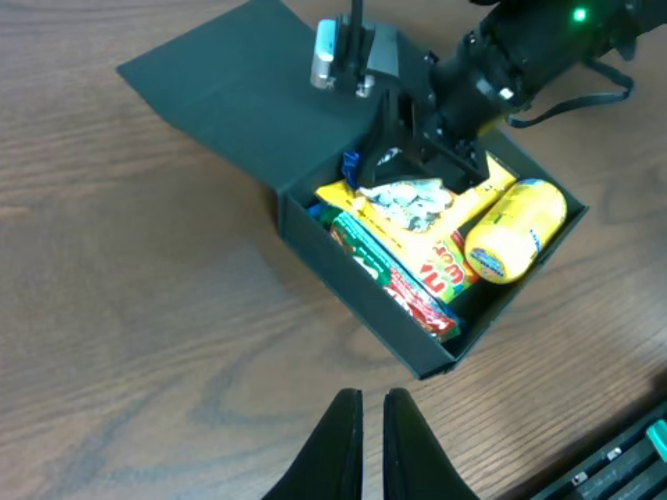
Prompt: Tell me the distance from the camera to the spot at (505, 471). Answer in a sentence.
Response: From the viewpoint of this photo, the spot at (505, 471) is 0.364 m away.

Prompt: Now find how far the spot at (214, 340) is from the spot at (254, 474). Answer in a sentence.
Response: From the spot at (254, 474) to the spot at (214, 340) it is 0.107 m.

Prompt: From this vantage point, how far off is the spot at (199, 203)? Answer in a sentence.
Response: The range from the camera to the spot at (199, 203) is 0.421 m.

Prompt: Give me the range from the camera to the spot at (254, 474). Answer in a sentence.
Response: The spot at (254, 474) lies at roughly 0.344 m from the camera.

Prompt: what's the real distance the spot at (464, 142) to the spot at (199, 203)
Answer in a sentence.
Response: From the spot at (464, 142) to the spot at (199, 203) it is 0.245 m.

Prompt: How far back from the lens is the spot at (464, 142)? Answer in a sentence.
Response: From the viewpoint of this photo, the spot at (464, 142) is 0.294 m away.

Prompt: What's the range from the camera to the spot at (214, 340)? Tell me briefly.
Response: The spot at (214, 340) sits 0.377 m from the camera.

